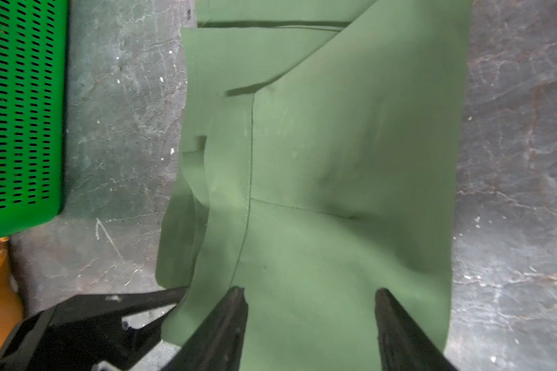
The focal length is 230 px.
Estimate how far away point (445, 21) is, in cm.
13.0
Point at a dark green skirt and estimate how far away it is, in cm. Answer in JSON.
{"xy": [332, 176], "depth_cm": 14.5}
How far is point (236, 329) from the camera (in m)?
0.083
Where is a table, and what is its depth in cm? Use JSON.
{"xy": [542, 140], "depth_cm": 11.9}
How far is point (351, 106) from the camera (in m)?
0.143
